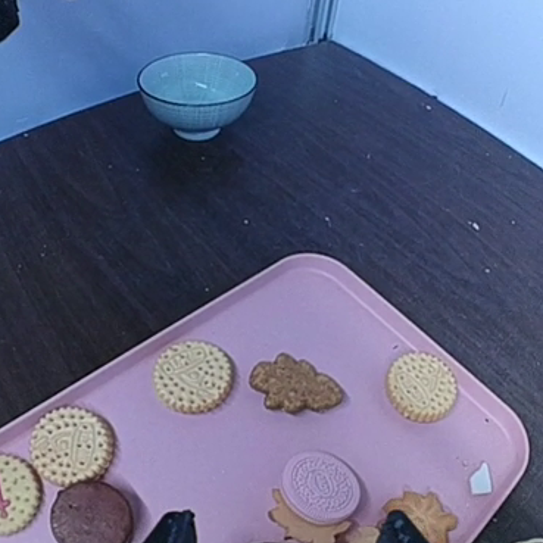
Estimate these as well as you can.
Work out the vector from the gripper's fingertips to the flower-shaped cookie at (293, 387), giving x, y, z in cm along the camera axes x right, y down, z forward.
Answer: (0.8, 1.8, 20.1)
